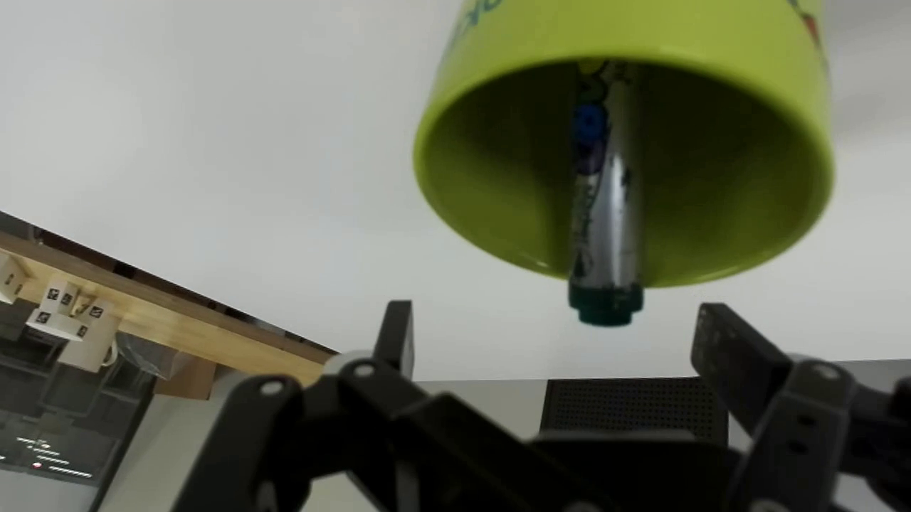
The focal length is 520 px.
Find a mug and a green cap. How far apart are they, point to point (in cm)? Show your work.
Mug: pixel (738, 175), depth ≈ 13.2 cm
Green cap: pixel (606, 304), depth ≈ 13.4 cm
Gap across the image ≈ 4.7 cm
Depth gap = 13.4 - 13.2 = 0.2 cm
Distance = sqrt(gap across the image^2 + depth gap^2) = sqrt(4.7^2 + 0.2^2) = 4.7 cm
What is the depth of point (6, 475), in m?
2.710
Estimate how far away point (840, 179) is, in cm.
23.0
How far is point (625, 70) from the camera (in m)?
0.128
